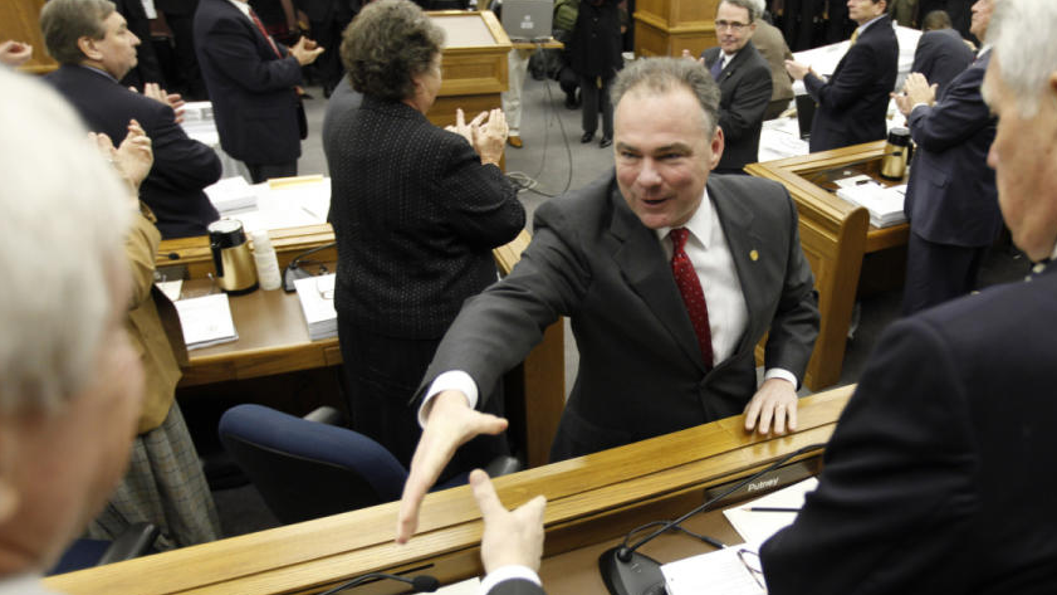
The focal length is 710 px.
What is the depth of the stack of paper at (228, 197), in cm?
317.5
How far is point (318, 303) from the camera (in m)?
2.422
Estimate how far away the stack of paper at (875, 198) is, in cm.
342.8
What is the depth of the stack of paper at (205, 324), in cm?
230.1
